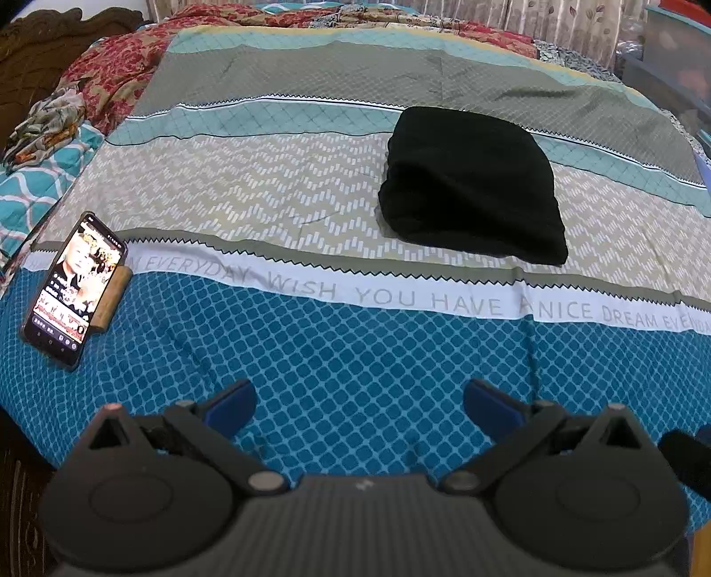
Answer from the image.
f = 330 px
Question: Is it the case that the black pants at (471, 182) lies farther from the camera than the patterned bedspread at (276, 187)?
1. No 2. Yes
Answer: 1.

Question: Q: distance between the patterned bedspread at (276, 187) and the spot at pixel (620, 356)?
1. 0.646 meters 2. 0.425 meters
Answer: 2.

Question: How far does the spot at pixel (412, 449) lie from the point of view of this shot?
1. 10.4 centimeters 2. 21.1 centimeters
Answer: 2.

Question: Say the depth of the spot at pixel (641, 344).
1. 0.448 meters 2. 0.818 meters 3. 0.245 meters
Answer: 3.

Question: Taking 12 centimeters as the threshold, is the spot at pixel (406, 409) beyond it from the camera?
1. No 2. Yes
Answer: 2.

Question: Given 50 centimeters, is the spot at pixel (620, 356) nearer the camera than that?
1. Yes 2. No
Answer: 1.

